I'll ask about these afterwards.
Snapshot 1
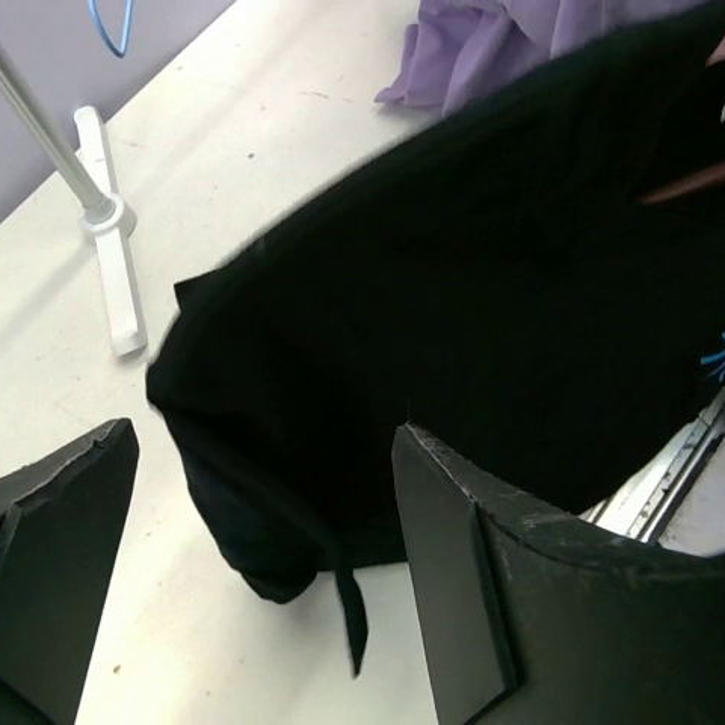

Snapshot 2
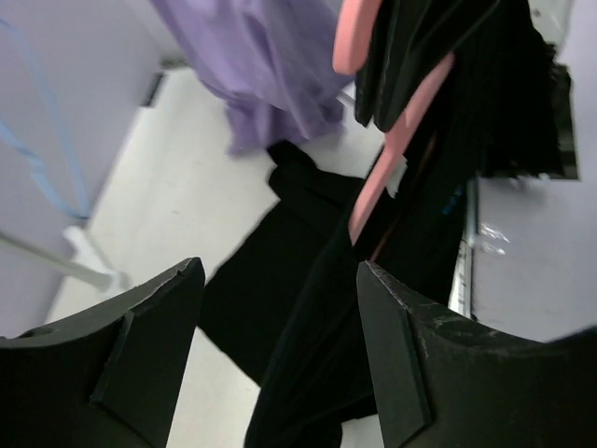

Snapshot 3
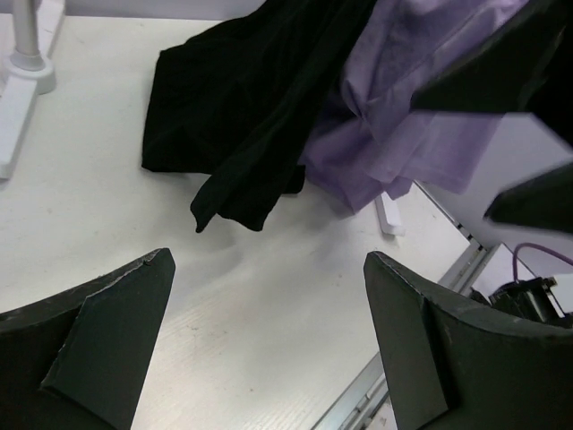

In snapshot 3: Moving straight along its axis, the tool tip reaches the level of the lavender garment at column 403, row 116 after 23.2 cm.
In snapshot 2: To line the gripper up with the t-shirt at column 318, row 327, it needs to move 2.1 cm to the right.
